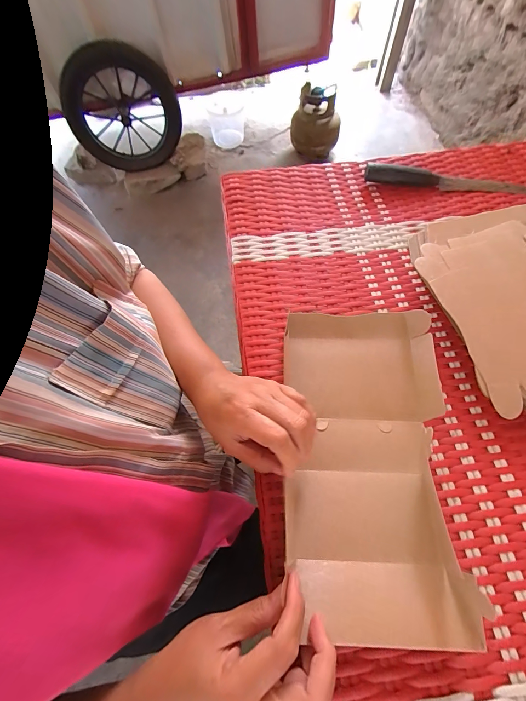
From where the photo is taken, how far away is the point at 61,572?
7.17 inches

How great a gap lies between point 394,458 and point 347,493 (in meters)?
0.058

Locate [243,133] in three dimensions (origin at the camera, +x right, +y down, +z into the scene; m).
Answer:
(-0.111, -1.245, 1.776)

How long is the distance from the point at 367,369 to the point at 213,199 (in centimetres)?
158.2

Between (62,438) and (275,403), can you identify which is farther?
(275,403)

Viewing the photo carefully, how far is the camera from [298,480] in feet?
0.942

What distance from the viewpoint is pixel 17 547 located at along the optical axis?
0.549 ft

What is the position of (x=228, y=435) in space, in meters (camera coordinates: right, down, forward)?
(-0.030, 0.074, 0.271)

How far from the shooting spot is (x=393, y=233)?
0.431 meters

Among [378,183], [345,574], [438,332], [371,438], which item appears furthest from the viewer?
[378,183]

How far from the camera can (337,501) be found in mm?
279

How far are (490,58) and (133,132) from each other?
1.677 meters

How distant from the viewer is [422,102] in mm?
1811

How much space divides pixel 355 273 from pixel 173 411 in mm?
278

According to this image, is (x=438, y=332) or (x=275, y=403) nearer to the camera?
(x=275, y=403)

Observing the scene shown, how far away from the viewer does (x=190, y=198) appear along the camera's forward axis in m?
1.634

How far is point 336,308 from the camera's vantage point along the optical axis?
1.235ft

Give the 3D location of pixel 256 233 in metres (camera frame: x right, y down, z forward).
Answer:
(-0.010, -0.163, 0.431)

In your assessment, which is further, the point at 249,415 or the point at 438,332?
the point at 438,332

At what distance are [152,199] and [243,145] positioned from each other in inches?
24.14

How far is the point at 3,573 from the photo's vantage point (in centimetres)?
16.0

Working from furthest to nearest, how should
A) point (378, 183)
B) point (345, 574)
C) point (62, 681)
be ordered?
point (378, 183), point (345, 574), point (62, 681)

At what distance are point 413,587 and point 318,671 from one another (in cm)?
9.7
